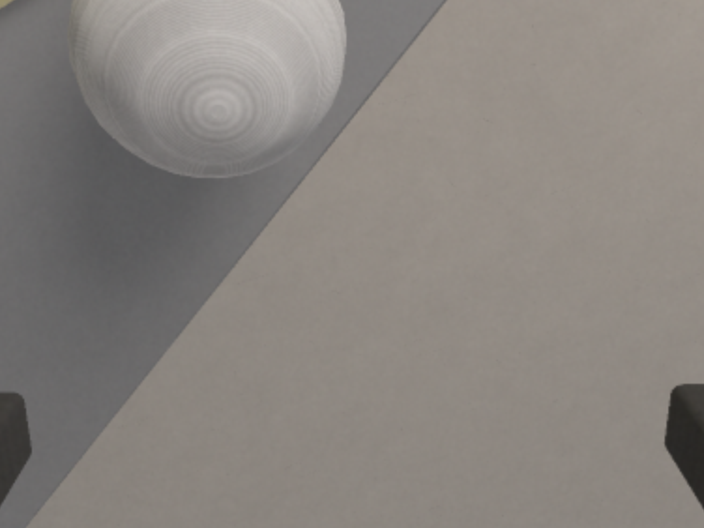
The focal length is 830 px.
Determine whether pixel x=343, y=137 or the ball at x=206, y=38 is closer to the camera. The ball at x=206, y=38.
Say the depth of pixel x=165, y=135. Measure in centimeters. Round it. 18 cm.
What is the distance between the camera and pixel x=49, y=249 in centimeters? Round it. 28 cm.
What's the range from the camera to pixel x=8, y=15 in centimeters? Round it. 22 cm.
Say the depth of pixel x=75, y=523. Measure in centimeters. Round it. 170 cm.
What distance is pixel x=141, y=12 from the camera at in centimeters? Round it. 17 cm.
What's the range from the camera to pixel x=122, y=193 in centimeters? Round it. 27 cm.
